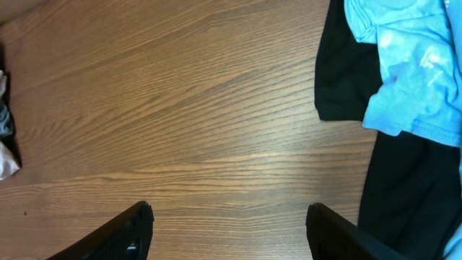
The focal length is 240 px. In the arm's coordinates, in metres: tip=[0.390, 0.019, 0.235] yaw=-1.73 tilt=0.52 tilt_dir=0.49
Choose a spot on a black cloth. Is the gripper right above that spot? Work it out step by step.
Black cloth: pixel (411, 201)
Where the gripper would land: (286, 151)
Offset right in the image ≈ 0.144 m
Offset up in the image ≈ -0.051 m
Image right, in the arm's axes = (cos(yaw), sin(yaw)) = (cos(-1.73), sin(-1.73)) = (-0.159, -0.987)
Image up, in the arm's axes = (-sin(yaw), cos(yaw)) = (0.987, -0.159)
Move = offset right · image right + offset up · image up = 0.144 · (-0.159, -0.987) + (-0.051) · (0.987, -0.159) = (-0.073, -0.134) m
Goal = tip + move = (0.390, 0.019) + (-0.073, -0.134) = (0.317, -0.115) m
Length of the move = √((-0.073)² + (-0.134)²) = 0.153 m
Lined up (within 0.02 m)? 0.153 ≥ 0.02, so no
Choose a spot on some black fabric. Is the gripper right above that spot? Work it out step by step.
Black fabric: pixel (347, 74)
Where the gripper would land: (286, 151)
Offset right in the image ≈ 0.073 m
Offset up in the image ≈ 0.099 m
Image right, in the arm's axes = (cos(yaw), sin(yaw)) = (cos(-1.73), sin(-1.73)) = (-0.159, -0.987)
Image up, in the arm's axes = (-sin(yaw), cos(yaw)) = (0.987, -0.159)
Move = offset right · image right + offset up · image up = 0.073 · (-0.159, -0.987) + 0.099 · (0.987, -0.159) = (0.086, -0.088) m
Goal = tip + move = (0.390, 0.019) + (0.086, -0.088) = (0.476, -0.069) m
Length of the move = √(0.086² + (-0.088)²) = 0.123 m
Lined up (within 0.02 m)? 0.123 ≥ 0.02, so no
